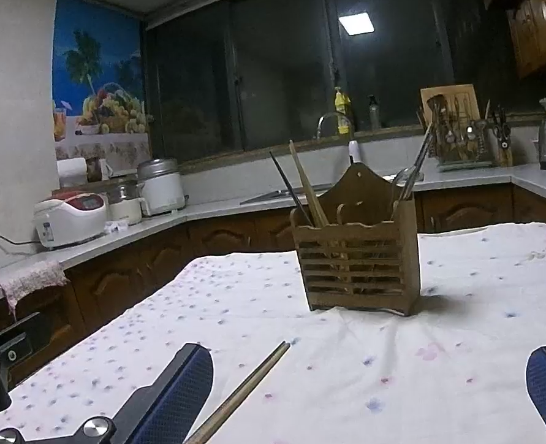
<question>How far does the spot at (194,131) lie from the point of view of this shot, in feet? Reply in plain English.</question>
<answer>The spot at (194,131) appears at a camera distance of 8.1 ft.</answer>
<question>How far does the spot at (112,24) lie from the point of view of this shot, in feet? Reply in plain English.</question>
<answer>The spot at (112,24) appears at a camera distance of 7.0 ft.</answer>
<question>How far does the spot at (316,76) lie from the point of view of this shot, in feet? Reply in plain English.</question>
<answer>The spot at (316,76) appears at a camera distance of 7.0 ft.</answer>
